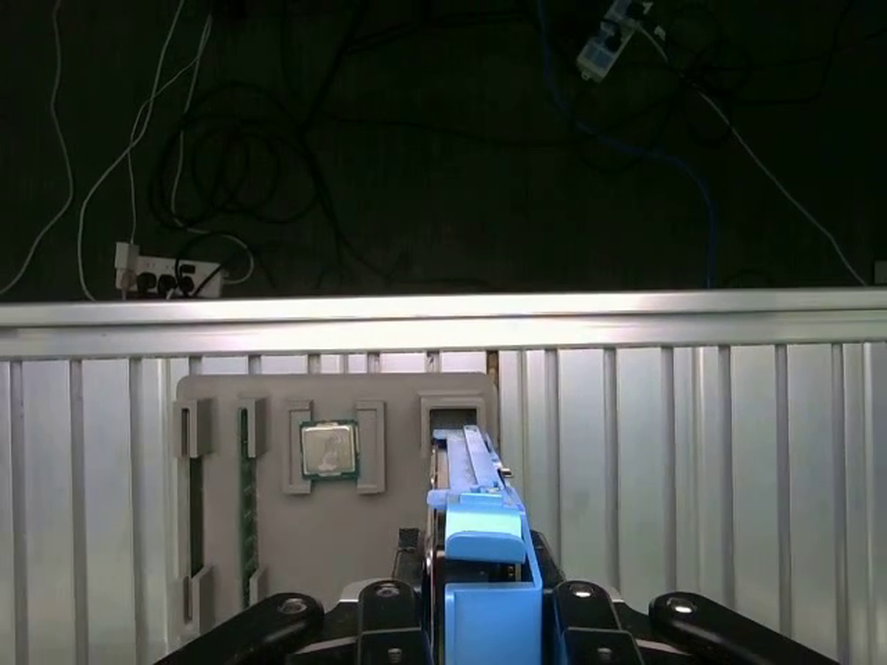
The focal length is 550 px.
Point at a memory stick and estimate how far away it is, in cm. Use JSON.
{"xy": [247, 499], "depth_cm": 34.1}
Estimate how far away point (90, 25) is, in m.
1.205
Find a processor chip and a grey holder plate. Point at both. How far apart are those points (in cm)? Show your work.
Processor chip: pixel (329, 450), depth: about 34.6 cm
Grey holder plate: pixel (222, 582), depth: about 35.5 cm
Gap across the image: about 11.4 cm
Depth gap = 35.5 - 34.6 = 0.9 cm
Straight-line distance = sqrt(gap across the image^2 + depth gap^2) = sqrt(11.4^2 + 0.9^2) = 11.4 cm
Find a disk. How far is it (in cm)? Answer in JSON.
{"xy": [471, 478], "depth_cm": 17.5}
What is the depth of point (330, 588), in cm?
35.9
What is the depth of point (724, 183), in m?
1.217
